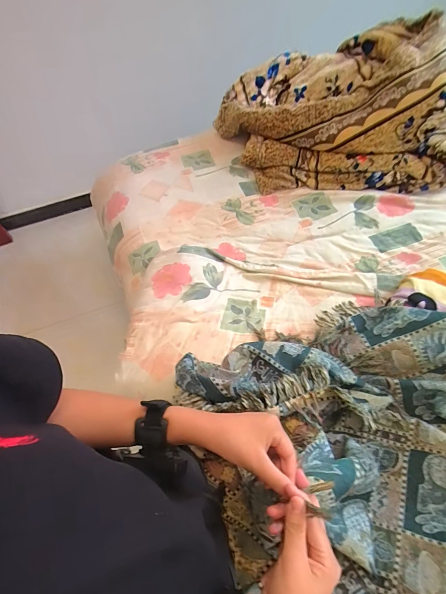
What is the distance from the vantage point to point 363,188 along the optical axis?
1113mm

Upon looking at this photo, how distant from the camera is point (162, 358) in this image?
32.07 inches

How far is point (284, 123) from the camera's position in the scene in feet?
3.709

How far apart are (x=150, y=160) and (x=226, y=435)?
49.81 inches

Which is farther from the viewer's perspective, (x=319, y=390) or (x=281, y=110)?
(x=281, y=110)

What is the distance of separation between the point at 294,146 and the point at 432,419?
95.3 centimetres

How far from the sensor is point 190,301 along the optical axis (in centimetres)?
88.0

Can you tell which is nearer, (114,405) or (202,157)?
(114,405)

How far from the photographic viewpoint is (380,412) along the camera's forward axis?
69.8cm

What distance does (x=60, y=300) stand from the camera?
5.175 feet

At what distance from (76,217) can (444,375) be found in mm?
1940

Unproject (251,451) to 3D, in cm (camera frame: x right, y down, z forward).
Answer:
(3.0, 16.4, 30.9)

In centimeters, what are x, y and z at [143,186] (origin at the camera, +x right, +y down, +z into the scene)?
(-30.1, -41.2, 122.4)

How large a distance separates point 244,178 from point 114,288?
821 millimetres

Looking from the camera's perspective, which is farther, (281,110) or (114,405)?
(281,110)

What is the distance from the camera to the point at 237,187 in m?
1.160

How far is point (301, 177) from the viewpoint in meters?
1.163

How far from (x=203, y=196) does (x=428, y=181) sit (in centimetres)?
77.4

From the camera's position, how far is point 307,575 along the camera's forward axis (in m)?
0.247

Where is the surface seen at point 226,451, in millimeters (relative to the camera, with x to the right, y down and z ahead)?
(4, 166, 313)

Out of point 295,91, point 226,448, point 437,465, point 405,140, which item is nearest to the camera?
point 226,448

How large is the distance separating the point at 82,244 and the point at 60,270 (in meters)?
0.182

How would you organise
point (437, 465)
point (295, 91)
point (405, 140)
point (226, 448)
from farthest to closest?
point (295, 91)
point (405, 140)
point (437, 465)
point (226, 448)
